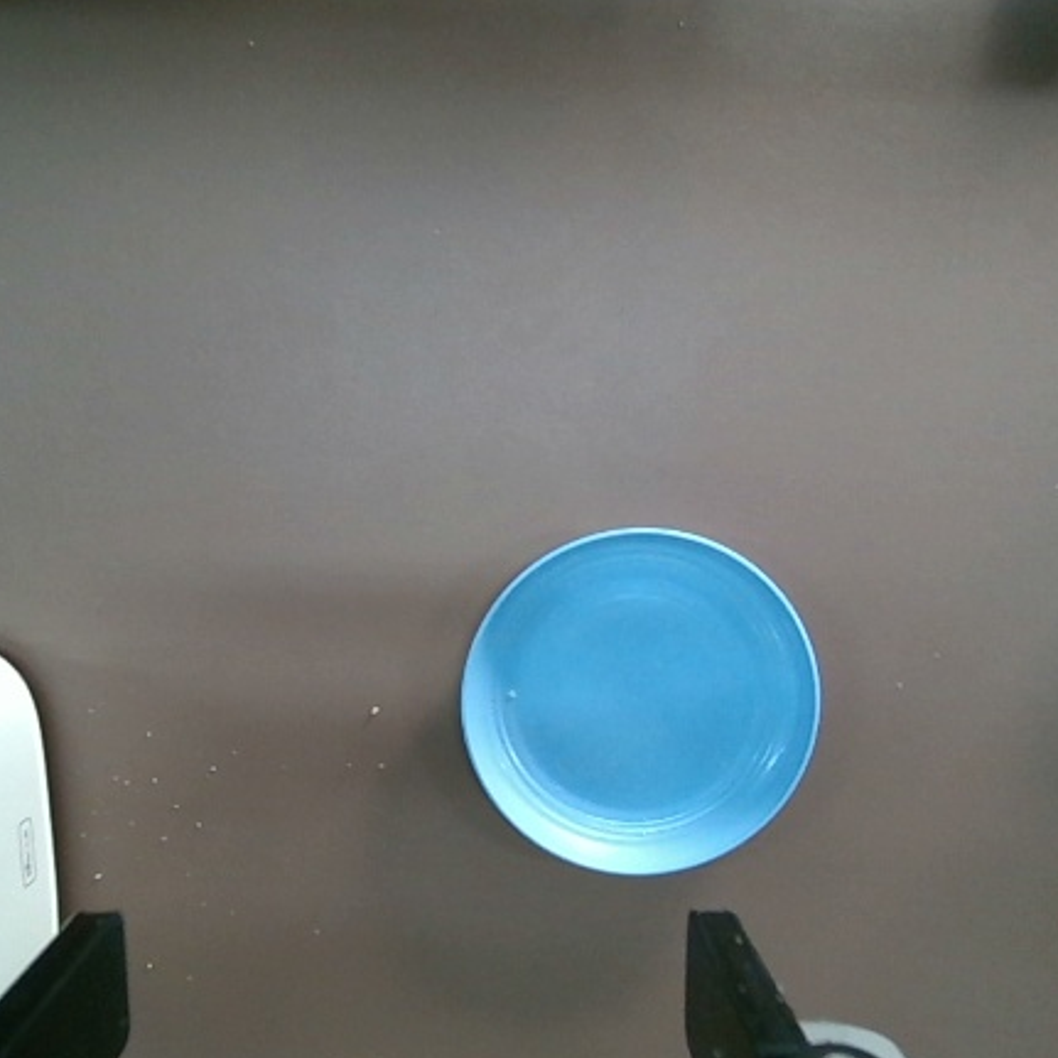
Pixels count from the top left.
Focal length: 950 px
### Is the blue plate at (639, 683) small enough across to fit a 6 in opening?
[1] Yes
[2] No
2

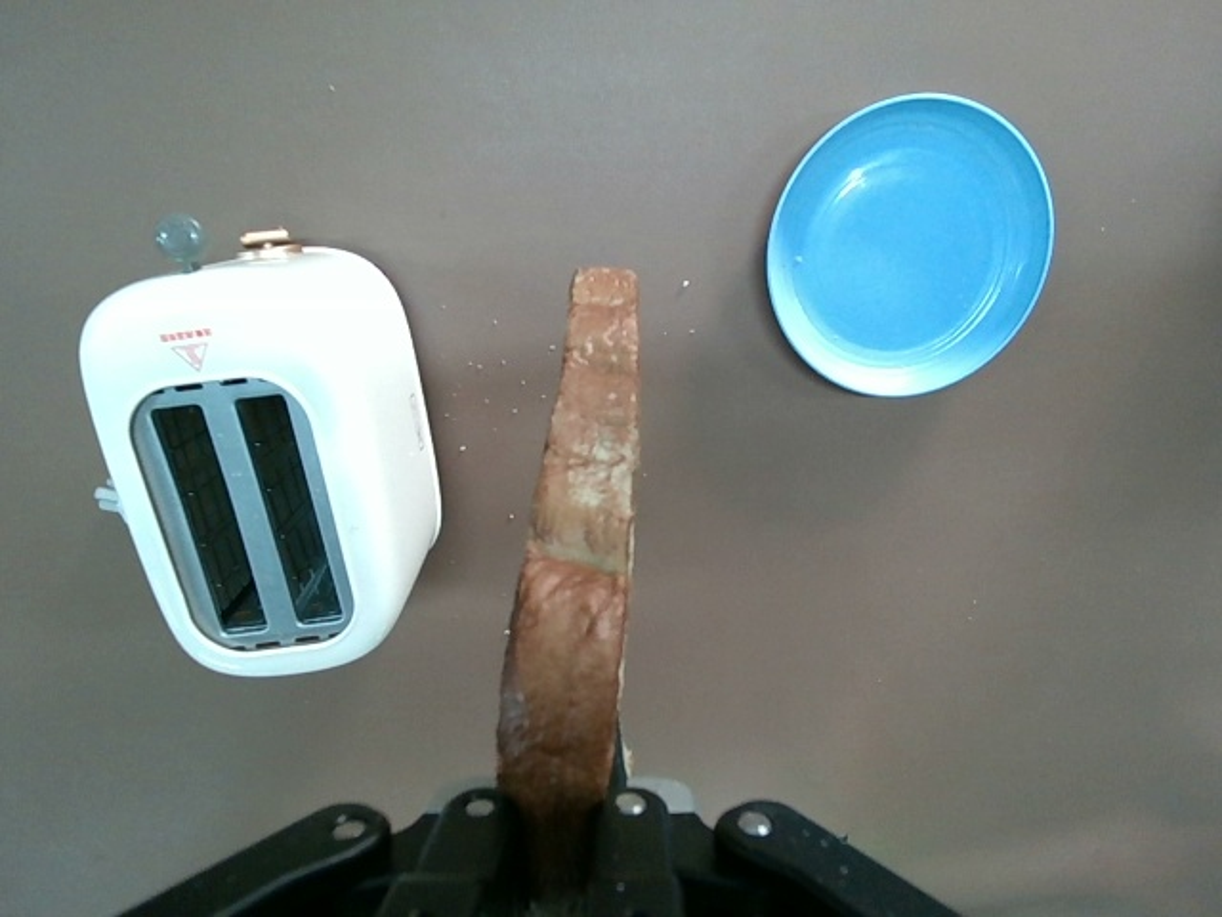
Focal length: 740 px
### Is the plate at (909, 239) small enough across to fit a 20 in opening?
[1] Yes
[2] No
1

